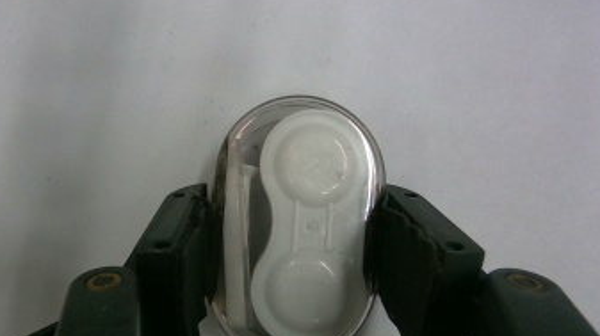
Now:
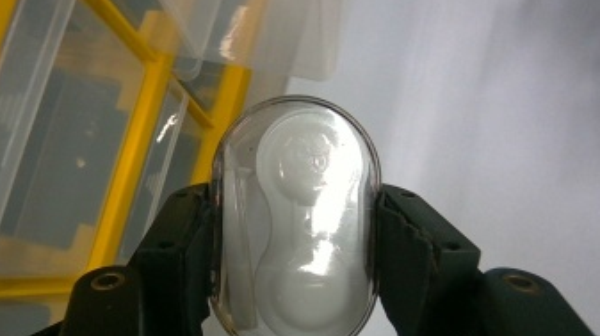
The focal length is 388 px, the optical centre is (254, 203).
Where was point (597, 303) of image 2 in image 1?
[596, 271]
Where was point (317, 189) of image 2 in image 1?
moved
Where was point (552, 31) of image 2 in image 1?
out of view
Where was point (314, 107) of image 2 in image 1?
moved
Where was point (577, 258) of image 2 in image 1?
[559, 173]
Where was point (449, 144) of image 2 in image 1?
out of view
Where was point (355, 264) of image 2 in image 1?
moved
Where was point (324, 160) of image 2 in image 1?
moved
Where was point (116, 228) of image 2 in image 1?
out of view
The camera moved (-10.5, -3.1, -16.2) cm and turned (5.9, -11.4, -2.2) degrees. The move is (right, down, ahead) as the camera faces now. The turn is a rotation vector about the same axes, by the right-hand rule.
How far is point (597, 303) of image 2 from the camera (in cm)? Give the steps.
In image 1: (596, 271)
Lens distortion: small
With the camera's turn undone = (596, 271) rotated by (-5.9, 11.4, 2.2) degrees = (775, 354)
Shift in x = 775 − 597 = 178 px
Pixels from centre = 775 − 254 = 521 px
Depth = (focal length × move right − pixels from centre × move ahead) / shift = (388 × (-10.5) − 521 × (-16.2)) / 178 = (-4074 − (-8440.2)) / 178 = 4366.2 / 178 = 24.5 cm
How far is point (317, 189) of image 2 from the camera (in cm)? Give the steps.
In image 1: it moved, so can't triangulate
Estimated depth ≈ 8.0 cm
